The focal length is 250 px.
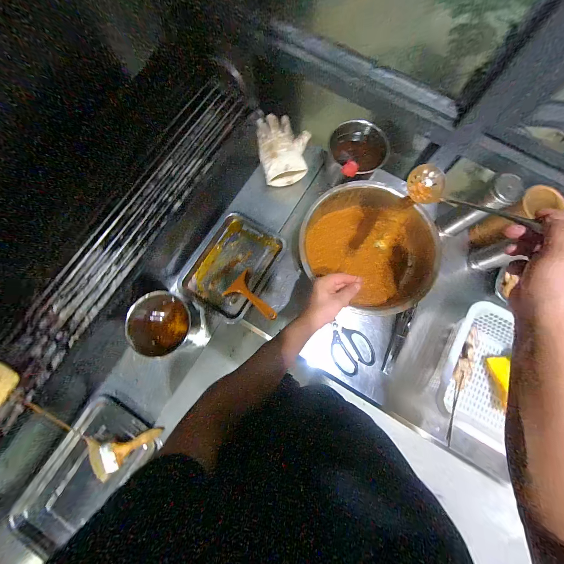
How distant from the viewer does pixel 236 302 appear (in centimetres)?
62.1

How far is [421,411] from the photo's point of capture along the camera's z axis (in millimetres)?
590

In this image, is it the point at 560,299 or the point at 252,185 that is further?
the point at 252,185

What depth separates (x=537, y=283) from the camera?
10.43 inches

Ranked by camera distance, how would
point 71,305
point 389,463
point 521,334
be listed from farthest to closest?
point 71,305 > point 389,463 > point 521,334

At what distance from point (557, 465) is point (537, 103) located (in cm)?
63.5

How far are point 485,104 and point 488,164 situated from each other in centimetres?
12.8

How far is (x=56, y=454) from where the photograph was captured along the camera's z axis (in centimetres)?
55.3

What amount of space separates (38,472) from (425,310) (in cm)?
98.5

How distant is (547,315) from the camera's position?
0.259 m

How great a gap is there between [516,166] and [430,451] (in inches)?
27.70

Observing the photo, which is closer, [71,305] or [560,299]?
[560,299]

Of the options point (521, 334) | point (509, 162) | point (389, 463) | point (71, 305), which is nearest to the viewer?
point (521, 334)

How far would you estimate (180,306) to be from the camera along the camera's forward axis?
0.634 m

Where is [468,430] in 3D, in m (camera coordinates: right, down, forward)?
(0.427, 0.340, 0.568)

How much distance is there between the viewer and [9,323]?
41.6 cm

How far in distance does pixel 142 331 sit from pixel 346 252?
0.533 metres

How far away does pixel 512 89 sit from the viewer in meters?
0.502

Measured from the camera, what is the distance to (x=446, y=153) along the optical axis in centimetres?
62.2

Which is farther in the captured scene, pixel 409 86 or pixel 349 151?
pixel 349 151

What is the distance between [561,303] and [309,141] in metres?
0.644

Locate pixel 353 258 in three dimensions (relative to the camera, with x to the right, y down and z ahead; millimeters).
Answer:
(187, -62, 653)

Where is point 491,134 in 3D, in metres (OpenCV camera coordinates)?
(0.473, -0.334, 0.561)
